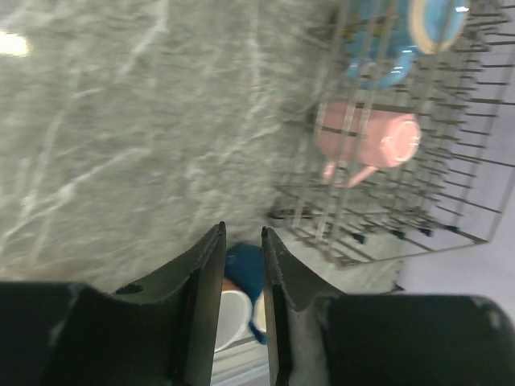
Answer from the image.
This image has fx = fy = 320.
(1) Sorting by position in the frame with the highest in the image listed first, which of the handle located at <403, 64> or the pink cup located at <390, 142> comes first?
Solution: the handle
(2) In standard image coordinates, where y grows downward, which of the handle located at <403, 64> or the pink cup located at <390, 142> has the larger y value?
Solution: the pink cup
